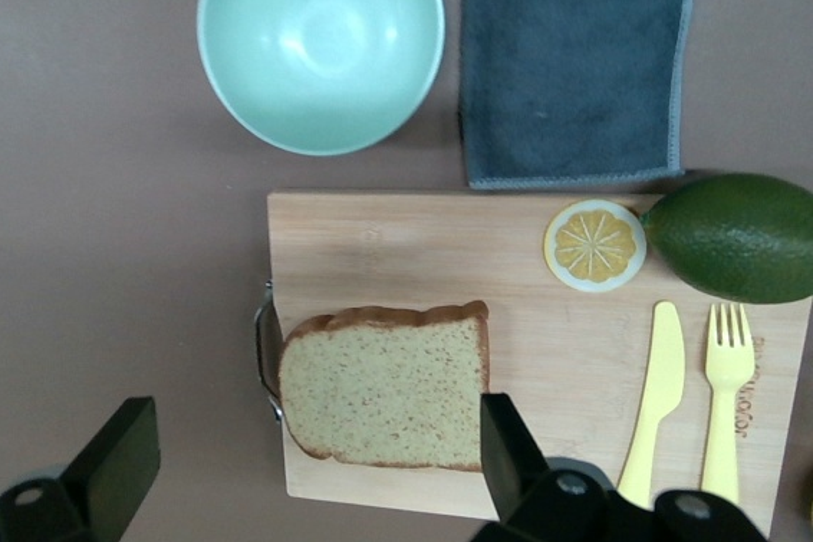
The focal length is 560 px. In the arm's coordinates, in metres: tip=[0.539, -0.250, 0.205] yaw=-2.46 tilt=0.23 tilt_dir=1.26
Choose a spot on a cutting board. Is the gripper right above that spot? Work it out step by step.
Cutting board: pixel (569, 348)
Where the gripper would land: (396, 219)
Gap right in the image: about 0.112 m
Gap up in the image: about -0.082 m
Image right, in the arm's axes = (cos(yaw), sin(yaw)) = (cos(-2.46), sin(-2.46)) = (-0.777, -0.630)
Image up, in the arm's axes = (-sin(yaw), cos(yaw)) = (0.630, -0.777)
Move = gap right * image right + gap up * image up = 0.112 * (-0.777, -0.630) + (-0.082) * (0.630, -0.777) = (-0.139, -0.007) m
Goal = tip + move = (0.539, -0.250) + (-0.139, -0.007) = (0.400, -0.257) m
Length of the move = sqrt((-0.139)^2 + (-0.007)^2) = 0.139 m
Lined up (within 0.02 m)? 0.139 >= 0.02, so no
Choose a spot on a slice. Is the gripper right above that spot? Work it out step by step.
Slice: pixel (384, 384)
Where the gripper would land: (396, 219)
Gap right in the image: about -0.006 m
Gap up in the image: about -0.109 m
Image right, in the arm's axes = (cos(yaw), sin(yaw)) = (cos(-2.46), sin(-2.46)) = (-0.777, -0.630)
Image up, in the arm's axes = (-sin(yaw), cos(yaw)) = (0.630, -0.777)
Move = gap right * image right + gap up * image up = -0.006 * (-0.777, -0.630) + (-0.109) * (0.630, -0.777) = (-0.064, 0.088) m
Goal = tip + move = (0.539, -0.250) + (-0.064, 0.088) = (0.475, -0.162) m
Length of the move = sqrt((-0.064)^2 + 0.088^2) = 0.109 m
Lined up (within 0.02 m)? 0.109 >= 0.02, so no
